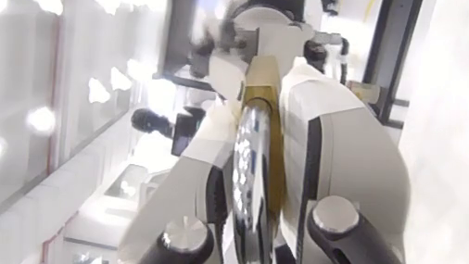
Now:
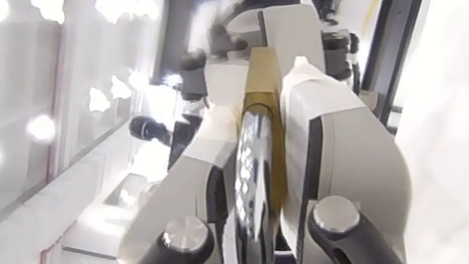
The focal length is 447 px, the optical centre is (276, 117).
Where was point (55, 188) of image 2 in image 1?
[56, 179]
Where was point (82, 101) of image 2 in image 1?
[82, 92]
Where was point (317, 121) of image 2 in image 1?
moved
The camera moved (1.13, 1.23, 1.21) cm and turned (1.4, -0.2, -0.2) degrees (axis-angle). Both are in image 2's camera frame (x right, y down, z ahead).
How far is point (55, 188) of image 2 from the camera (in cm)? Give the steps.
Match in image 1: (56, 179)
Lens distortion: small
Corrected for the turn = (56, 179) rotated by (-1.4, 0.2, 0.2) degrees = (57, 189)
Parallax in x = 57 - 55 = 2 px, too small to triangulate
Depth by eye: about 508.3 cm
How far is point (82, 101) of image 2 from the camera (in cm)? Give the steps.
Match in image 1: (82, 92)
Lens distortion: small
Corrected for the turn = (82, 92) rotated by (-1.4, 0.2, 0.2) degrees = (84, 102)
Parallax in x = 84 - 82 = 2 px, too small to triangulate
Depth by eye: about 534.2 cm
